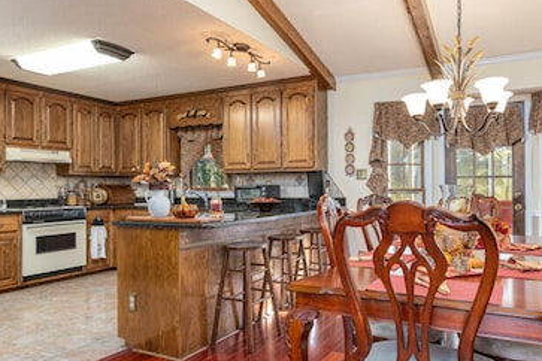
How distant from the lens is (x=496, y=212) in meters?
3.04

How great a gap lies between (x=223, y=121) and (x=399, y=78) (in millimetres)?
2167

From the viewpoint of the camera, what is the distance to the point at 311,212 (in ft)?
13.8

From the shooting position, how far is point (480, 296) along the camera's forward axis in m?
1.09

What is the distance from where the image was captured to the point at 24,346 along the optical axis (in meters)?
3.09

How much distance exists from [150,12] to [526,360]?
309cm

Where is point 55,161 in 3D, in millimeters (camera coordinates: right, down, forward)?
(-2627, -220, 5552)

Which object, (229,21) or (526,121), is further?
(526,121)

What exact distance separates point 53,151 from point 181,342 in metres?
3.67

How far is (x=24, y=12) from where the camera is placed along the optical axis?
3187mm

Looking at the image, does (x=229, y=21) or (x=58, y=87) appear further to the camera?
(x=58, y=87)

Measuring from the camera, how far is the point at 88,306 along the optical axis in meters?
4.08

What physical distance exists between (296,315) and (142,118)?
16.1 feet

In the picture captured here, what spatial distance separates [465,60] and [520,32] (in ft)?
5.88

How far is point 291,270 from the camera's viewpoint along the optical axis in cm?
391

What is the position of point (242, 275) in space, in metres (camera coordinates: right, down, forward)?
(-0.20, 0.72, 3.18)

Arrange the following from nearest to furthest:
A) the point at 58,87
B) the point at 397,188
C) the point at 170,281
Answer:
the point at 170,281
the point at 397,188
the point at 58,87

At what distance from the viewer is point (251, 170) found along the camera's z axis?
4948 millimetres

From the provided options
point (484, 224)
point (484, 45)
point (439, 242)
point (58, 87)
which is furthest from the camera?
point (58, 87)

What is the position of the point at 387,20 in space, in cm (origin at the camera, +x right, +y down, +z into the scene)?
(105, -142, 363)

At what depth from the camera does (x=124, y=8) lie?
120 inches

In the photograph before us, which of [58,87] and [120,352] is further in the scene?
[58,87]

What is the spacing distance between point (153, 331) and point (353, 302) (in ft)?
6.57
